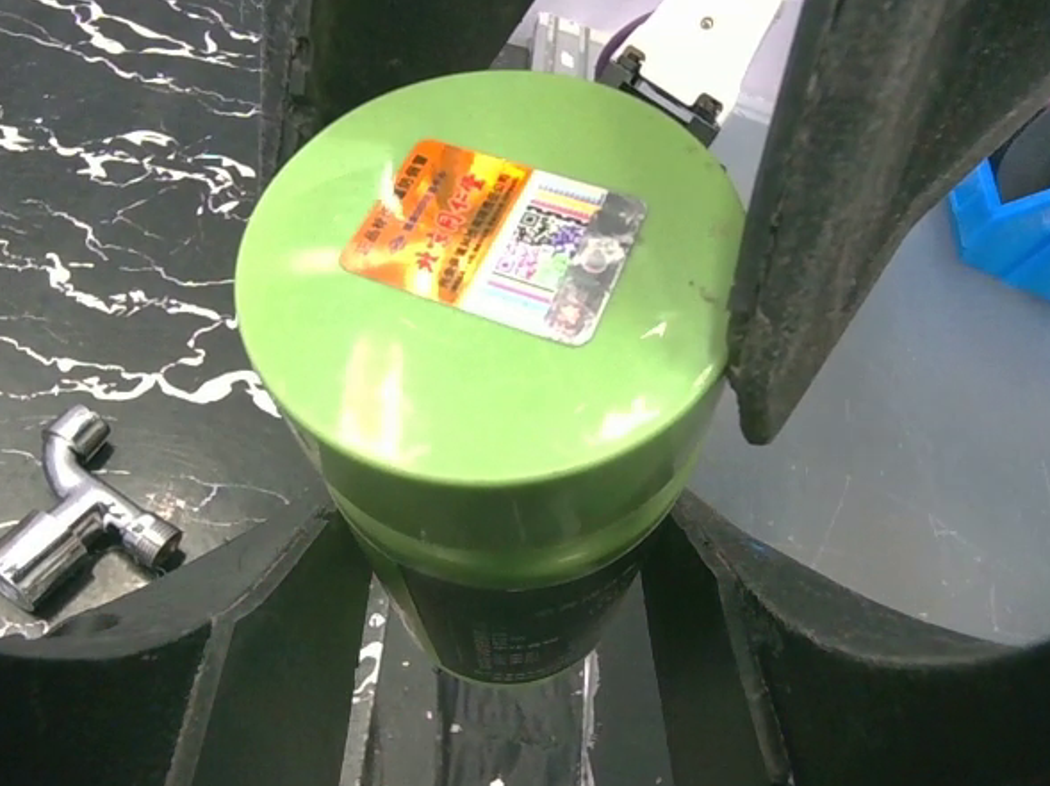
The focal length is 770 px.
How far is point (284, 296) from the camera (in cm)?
7.3
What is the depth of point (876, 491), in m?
0.50
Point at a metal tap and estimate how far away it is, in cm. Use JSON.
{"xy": [24, 558], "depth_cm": 30.0}
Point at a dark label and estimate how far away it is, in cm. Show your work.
Position in the image: (507, 635)
Opposite edges: (419, 630), (615, 607)
Size in the image = sqrt((615 - 419)^2 + (630 - 607)^2) = 197 px
Actual size ≈ 3.1 cm
Depth = focal length * actual size / size in the image = 770 * 3.1 / 197 = 12.1 cm
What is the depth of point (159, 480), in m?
0.36
